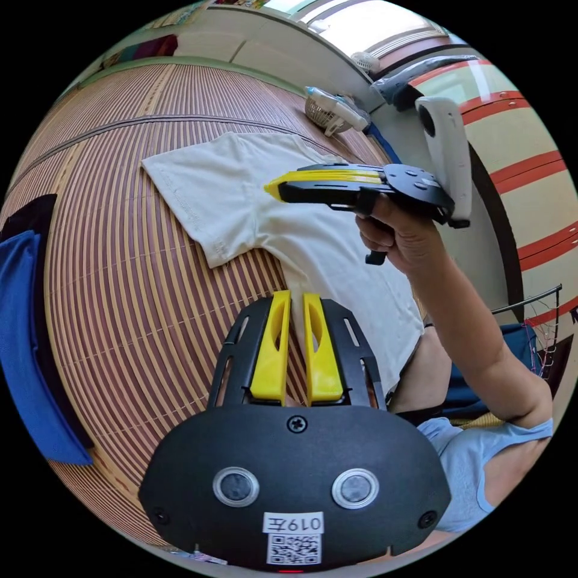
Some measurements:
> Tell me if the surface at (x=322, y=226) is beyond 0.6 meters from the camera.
No.
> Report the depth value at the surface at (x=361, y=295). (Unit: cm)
38.3 centimeters.
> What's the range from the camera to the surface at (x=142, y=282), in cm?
14.8 centimeters.
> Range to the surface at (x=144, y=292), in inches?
5.9 inches.
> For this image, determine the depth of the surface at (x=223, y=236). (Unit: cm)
20.9 centimeters.
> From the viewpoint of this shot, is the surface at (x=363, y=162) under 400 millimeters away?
No.
